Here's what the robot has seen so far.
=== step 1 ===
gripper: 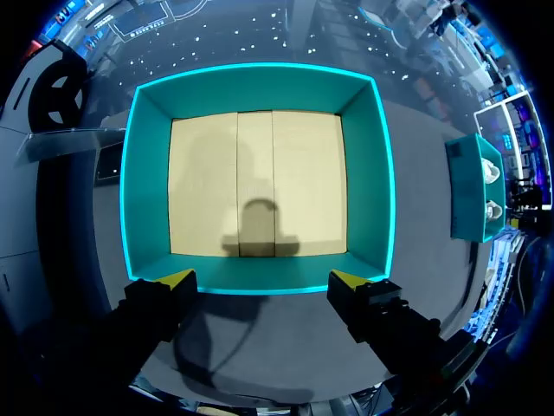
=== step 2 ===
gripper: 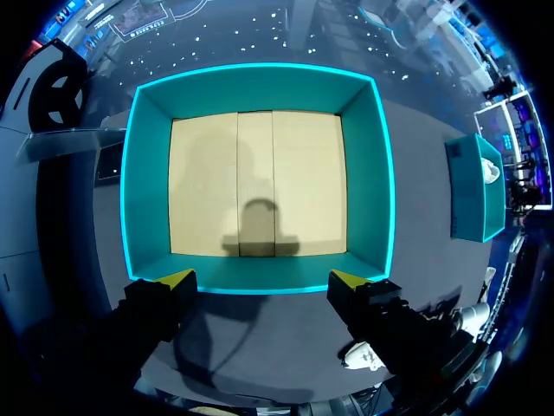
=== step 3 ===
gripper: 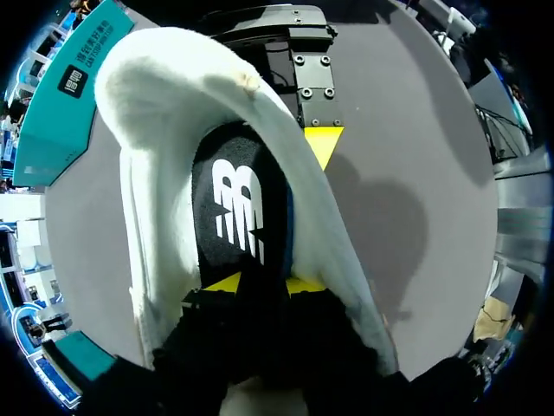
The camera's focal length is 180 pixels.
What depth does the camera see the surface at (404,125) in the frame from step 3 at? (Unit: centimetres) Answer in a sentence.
Relative to the camera, the surface at (404,125) in the frame from step 3 sits at a depth of 12.4 cm.

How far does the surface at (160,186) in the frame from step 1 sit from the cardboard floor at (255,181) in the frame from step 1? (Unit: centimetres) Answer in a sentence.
Measured in 3D, the distance from the cardboard floor at (255,181) in the frame from step 1 to the surface at (160,186) in the frame from step 1 is 18.1 cm.

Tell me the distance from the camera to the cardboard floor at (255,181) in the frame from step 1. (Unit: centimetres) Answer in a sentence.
Along the camera's viewing axis, the cardboard floor at (255,181) in the frame from step 1 is 33.1 cm out.

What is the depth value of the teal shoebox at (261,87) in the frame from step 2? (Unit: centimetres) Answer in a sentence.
Measured from the camera, the teal shoebox at (261,87) in the frame from step 2 is 24.5 cm away.

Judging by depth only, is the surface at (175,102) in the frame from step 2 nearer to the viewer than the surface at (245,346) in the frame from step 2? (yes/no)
yes

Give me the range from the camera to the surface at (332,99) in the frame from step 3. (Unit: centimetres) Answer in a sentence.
The camera is separated from the surface at (332,99) in the frame from step 3 by 7.7 cm.

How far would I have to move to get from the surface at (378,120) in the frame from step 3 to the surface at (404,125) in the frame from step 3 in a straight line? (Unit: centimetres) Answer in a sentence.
In the real scene, the surface at (378,120) in the frame from step 3 and the surface at (404,125) in the frame from step 3 are separated by 3.1 cm, point to point.

